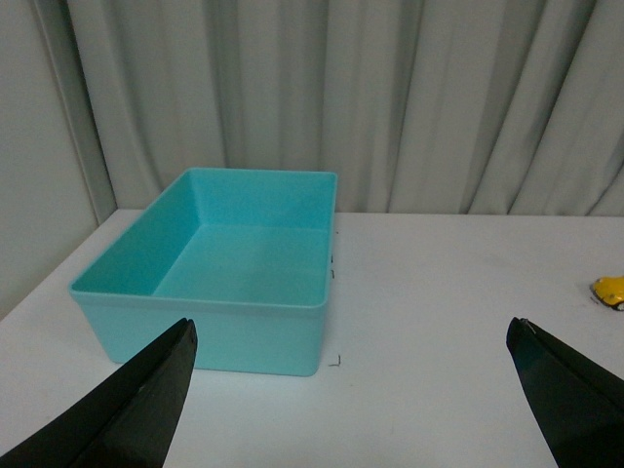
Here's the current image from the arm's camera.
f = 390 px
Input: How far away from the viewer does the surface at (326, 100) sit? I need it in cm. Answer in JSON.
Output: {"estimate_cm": 57.5}
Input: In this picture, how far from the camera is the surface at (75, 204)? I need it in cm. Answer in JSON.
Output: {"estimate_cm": 59.0}
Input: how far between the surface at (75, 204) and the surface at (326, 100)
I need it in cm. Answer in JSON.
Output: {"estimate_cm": 41.1}
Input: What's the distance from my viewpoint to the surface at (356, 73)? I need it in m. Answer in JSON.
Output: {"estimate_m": 0.552}
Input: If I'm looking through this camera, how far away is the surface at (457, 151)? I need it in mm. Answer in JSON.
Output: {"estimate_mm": 614}
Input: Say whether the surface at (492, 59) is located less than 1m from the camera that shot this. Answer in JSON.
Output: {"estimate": true}
